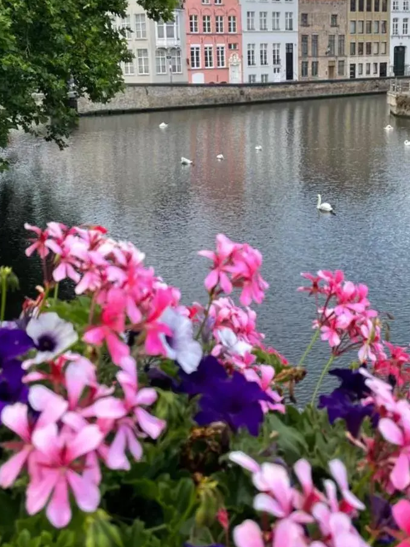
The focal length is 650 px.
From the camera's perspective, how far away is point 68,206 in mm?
16849

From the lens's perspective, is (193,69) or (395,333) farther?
(193,69)

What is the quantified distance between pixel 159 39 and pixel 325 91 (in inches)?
627

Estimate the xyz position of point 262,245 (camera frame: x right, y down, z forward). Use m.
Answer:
(1.15, -0.56, 13.12)

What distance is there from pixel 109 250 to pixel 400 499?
36.5 inches

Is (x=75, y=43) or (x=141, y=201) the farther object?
(x=141, y=201)

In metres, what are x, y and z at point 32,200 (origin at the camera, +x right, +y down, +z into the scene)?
(-4.69, -2.00, 17.89)

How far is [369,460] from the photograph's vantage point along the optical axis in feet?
4.60

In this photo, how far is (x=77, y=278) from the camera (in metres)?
2.05

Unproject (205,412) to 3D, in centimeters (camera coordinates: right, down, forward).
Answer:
(0, 33, 162)

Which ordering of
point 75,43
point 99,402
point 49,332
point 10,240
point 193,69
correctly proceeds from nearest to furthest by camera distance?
1. point 99,402
2. point 49,332
3. point 75,43
4. point 10,240
5. point 193,69

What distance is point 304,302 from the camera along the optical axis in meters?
10.1

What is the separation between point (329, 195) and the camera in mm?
17566

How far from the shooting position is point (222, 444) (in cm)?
159

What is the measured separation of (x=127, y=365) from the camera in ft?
4.45

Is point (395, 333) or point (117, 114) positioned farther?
point (117, 114)

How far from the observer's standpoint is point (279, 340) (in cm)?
887

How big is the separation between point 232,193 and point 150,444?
55.0ft

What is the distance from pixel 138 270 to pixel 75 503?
52cm

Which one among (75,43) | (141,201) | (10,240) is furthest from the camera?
(141,201)

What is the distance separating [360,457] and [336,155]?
23.9m

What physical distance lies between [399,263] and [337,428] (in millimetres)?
10721

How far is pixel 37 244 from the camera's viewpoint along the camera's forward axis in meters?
2.09
